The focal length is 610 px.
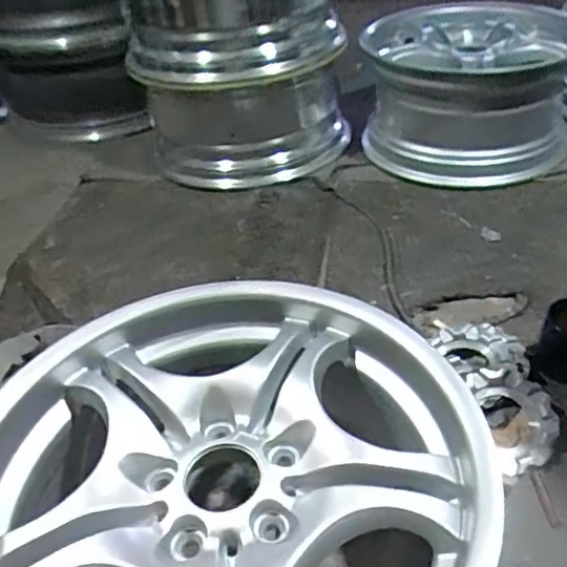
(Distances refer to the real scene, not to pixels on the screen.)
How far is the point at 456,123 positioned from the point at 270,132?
1.353 feet

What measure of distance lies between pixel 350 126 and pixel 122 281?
70.3cm

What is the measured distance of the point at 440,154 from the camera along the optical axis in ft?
4.568

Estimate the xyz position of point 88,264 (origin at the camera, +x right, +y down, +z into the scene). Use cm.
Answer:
(-36.5, -3.6, 114.9)

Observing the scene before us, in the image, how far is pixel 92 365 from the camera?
628 millimetres

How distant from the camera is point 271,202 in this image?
4.212ft

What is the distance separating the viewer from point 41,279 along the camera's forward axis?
1187 millimetres

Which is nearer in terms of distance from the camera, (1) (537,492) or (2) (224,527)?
(2) (224,527)

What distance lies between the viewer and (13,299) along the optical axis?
1.084 meters

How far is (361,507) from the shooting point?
47.0cm

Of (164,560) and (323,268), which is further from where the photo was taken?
(323,268)

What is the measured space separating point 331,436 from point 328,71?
1.011 m

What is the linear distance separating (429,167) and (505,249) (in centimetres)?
38.0

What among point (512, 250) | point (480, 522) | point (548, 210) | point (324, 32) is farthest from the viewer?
point (324, 32)

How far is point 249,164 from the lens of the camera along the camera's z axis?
4.403 feet

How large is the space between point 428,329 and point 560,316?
0.625 feet

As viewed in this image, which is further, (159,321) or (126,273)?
(126,273)

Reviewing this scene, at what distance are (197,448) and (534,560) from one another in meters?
0.387

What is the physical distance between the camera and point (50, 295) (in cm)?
107.5

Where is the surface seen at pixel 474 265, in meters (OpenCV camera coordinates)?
(0.330, -0.032, 1.042)

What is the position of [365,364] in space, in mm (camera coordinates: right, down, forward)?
(88, 87, 643)

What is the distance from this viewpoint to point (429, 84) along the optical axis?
4.098ft

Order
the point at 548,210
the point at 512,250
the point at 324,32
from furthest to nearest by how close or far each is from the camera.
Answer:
1. the point at 324,32
2. the point at 548,210
3. the point at 512,250
